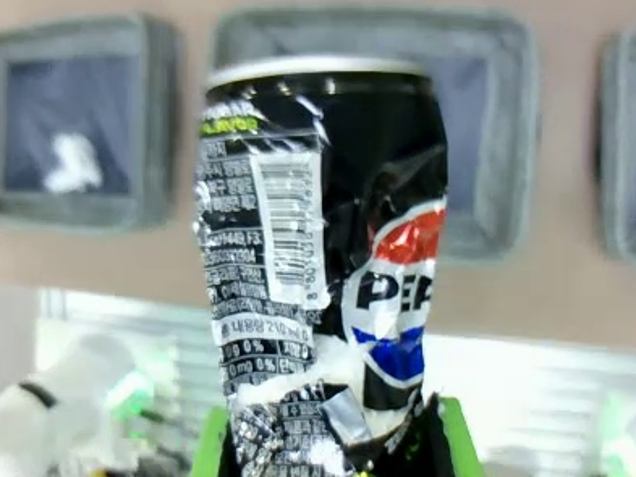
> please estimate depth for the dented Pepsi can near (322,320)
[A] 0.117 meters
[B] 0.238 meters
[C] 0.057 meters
A
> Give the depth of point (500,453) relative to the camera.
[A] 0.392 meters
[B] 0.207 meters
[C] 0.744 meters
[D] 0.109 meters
C
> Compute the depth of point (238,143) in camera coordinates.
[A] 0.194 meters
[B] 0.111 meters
B
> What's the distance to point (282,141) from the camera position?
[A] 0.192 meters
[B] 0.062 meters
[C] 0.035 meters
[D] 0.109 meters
D
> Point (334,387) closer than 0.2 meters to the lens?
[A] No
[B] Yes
B
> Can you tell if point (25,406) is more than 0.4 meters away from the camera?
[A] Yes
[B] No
A
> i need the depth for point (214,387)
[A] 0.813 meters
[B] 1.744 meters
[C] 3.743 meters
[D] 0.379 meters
A
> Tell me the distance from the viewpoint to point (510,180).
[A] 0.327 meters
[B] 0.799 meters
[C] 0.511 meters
C
